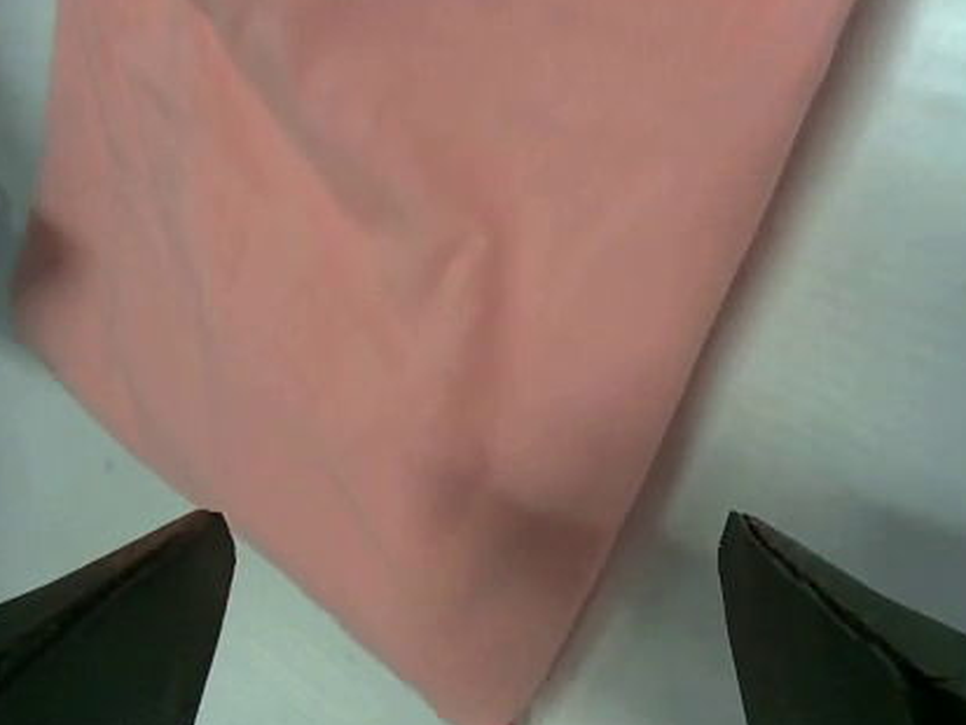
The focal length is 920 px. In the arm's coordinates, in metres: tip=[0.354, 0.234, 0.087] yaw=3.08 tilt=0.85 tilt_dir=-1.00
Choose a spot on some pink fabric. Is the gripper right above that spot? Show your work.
Pink fabric: at (422, 136)
Spot straight below the gripper: (637, 457)
Error right in the image ≈ -0.053 m
Error up in the image ≈ 0.067 m
Image right, in the arm's axes = (cos(yaw), sin(yaw)) = (cos(3.08), sin(3.08)) = (-0.998, 0.062)
Image up, in the arm's axes = (-sin(yaw), cos(yaw)) = (-0.062, -0.998)
Move = error right · image right + error up · image up = -0.053 · (-0.998, 0.062) + 0.067 · (-0.062, -0.998) = (0.049, -0.070) m
New position = tip + move = (0.354, 0.234) + (0.049, -0.070) = (0.403, 0.164) m
Distance to move = √(0.049² + (-0.070)²) = 0.085 m
Lined up (within 0.02 m)? 0.085 ≥ 0.02, so no
